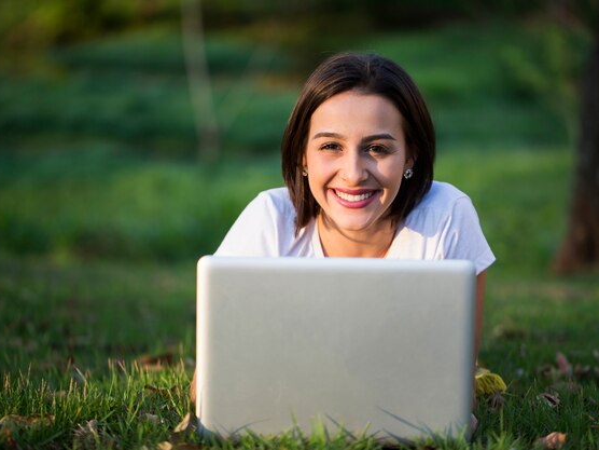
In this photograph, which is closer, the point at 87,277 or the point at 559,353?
the point at 559,353

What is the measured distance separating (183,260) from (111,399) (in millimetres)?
7924

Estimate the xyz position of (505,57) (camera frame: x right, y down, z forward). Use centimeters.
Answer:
(342, -276, 1524)

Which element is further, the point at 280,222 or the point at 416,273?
the point at 280,222

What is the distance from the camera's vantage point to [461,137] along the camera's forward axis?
15.1m

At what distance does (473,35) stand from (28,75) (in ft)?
25.2

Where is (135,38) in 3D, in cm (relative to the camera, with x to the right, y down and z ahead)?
(-279, -317, 1570)

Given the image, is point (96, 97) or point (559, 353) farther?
point (96, 97)

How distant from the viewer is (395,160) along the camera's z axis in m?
3.15

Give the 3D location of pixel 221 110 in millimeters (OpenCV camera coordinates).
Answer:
(-1255, -1835, 14831)

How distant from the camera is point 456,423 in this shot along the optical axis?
2580mm

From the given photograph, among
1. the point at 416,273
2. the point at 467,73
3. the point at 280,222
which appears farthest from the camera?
the point at 467,73

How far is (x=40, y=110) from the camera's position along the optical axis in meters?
14.5

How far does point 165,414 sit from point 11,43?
13.2 metres

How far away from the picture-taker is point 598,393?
342 centimetres

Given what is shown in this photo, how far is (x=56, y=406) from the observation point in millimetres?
2952

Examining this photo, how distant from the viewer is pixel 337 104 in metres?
3.15

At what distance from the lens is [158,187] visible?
1278 centimetres

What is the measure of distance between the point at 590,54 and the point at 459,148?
20.3 ft

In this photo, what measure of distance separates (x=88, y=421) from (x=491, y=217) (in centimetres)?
907

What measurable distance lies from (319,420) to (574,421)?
0.90 m

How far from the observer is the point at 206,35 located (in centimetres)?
1590

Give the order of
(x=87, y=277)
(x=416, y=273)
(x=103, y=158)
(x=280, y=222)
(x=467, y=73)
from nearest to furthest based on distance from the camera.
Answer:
1. (x=416, y=273)
2. (x=280, y=222)
3. (x=87, y=277)
4. (x=103, y=158)
5. (x=467, y=73)
